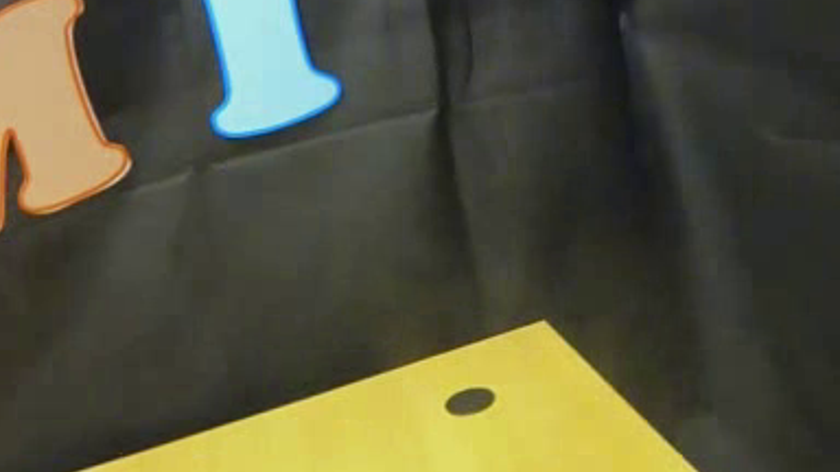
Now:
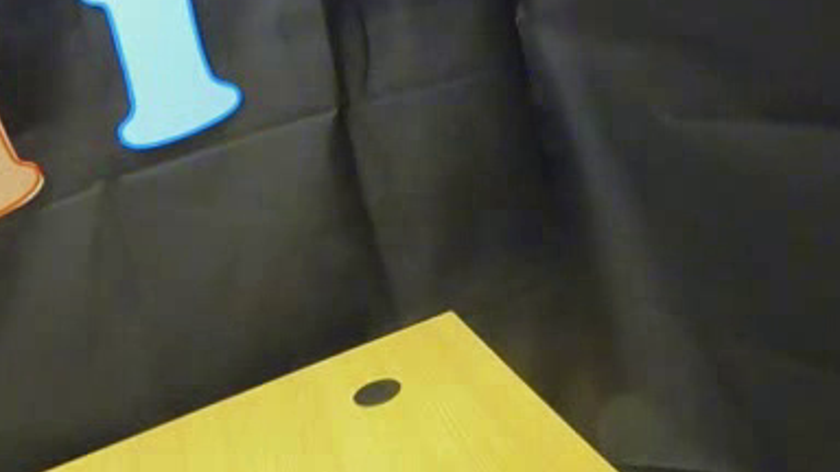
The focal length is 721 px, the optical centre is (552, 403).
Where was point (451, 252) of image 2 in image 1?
[544, 261]
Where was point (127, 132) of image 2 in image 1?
[221, 119]
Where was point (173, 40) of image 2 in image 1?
[273, 28]
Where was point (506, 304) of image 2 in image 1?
[597, 317]
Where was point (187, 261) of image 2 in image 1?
[274, 254]
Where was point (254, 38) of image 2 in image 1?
[356, 31]
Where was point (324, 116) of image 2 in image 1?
[424, 115]
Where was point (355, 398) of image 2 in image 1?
[447, 405]
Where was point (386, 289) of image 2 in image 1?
[476, 295]
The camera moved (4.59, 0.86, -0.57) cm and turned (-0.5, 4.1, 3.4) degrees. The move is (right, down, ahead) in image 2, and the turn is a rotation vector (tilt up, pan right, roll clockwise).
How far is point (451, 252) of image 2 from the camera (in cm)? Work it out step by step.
Same point in image 1: (544, 261)
Lens distortion: too large to triangulate
Depth ≈ 106.6 cm
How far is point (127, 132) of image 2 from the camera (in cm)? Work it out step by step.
Same point in image 1: (221, 119)
Lens distortion: too large to triangulate
Depth ≈ 74.1 cm
